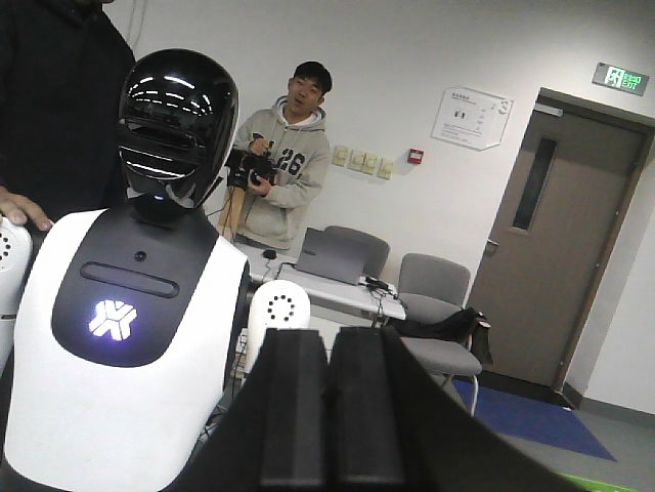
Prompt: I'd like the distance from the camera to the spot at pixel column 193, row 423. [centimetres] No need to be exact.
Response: 73 centimetres

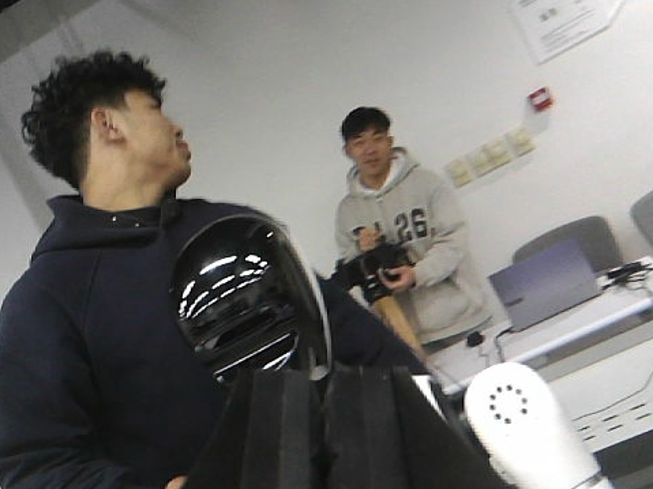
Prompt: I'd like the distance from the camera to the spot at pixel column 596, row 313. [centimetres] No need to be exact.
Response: 221 centimetres

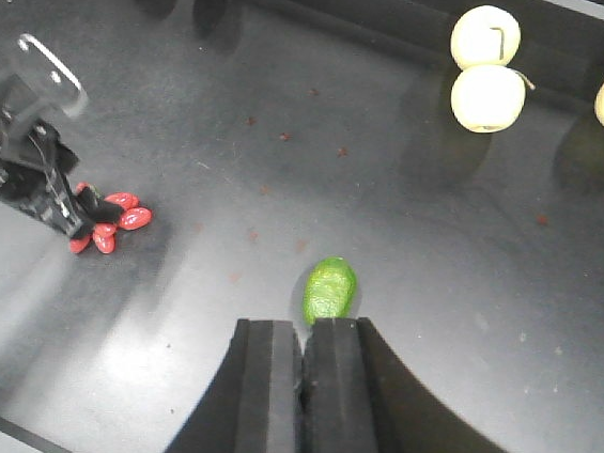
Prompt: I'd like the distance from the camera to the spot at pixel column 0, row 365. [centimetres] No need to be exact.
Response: 53 centimetres

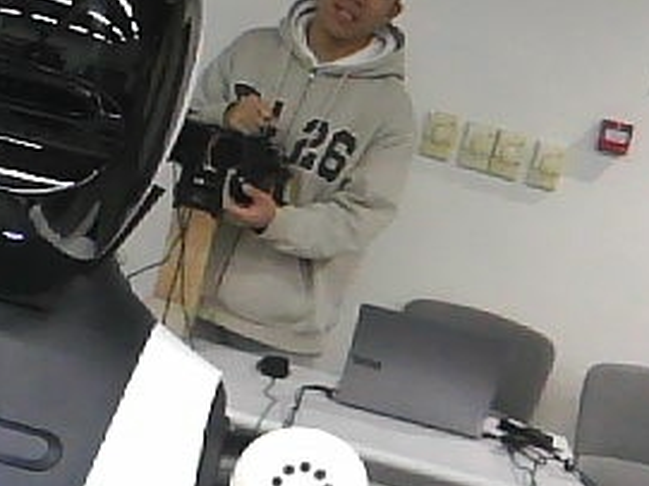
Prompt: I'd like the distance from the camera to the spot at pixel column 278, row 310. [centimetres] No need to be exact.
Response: 267 centimetres

